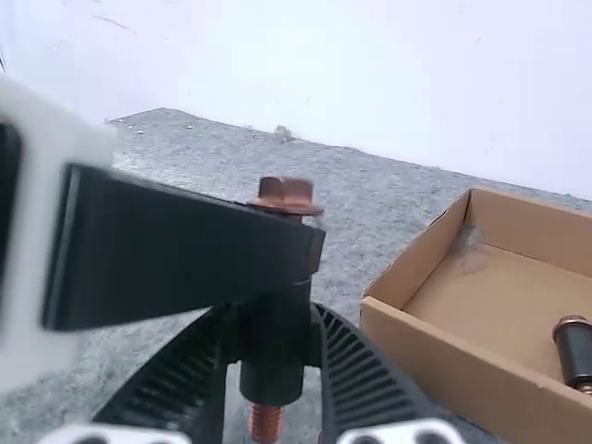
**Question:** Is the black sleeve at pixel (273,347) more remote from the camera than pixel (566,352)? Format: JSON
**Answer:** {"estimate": false}

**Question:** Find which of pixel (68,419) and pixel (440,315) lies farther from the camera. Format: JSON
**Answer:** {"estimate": "pixel (440,315)"}

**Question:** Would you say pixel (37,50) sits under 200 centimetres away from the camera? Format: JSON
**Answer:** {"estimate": true}

